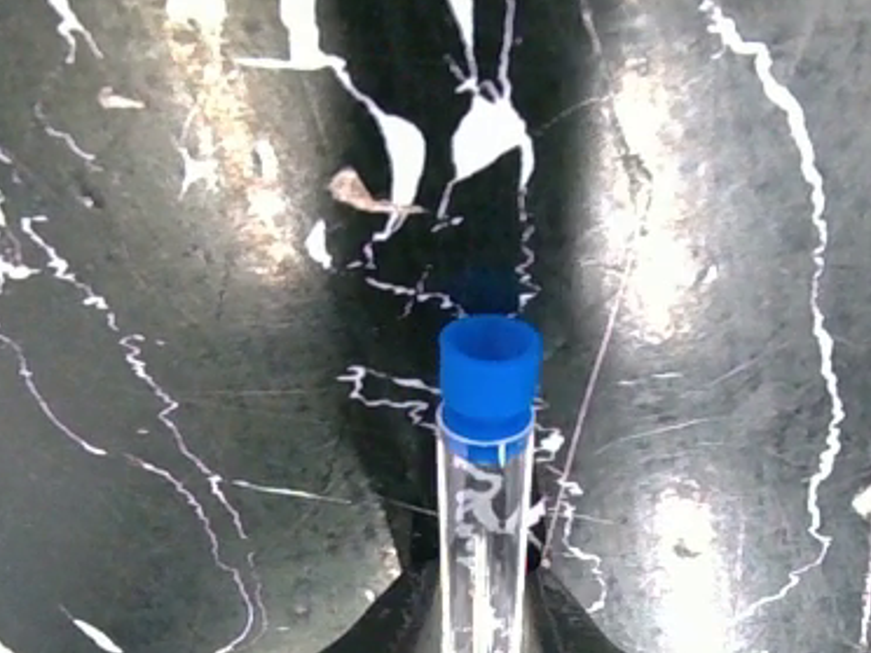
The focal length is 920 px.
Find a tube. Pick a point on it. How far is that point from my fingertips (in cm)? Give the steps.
Where the fingertips would meet: at (478, 581), depth ≈ 14.9 cm
Tube: at (490, 354), depth ≈ 11.0 cm
Ahead = object depth − fingertip depth = 11.0 − 14.9 = -3.9 cm
Right of the fingertips ≈ 0.2 cm
Down from the fingertips ≈ -3.2 cm
Distance = √(ahead² + right² + down²) = √((-3.9)² + 0.2² + (-3.2)²) = 5.0 cm
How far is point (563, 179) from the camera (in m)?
0.108
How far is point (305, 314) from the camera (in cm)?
11.8
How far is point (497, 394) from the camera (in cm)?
11.2
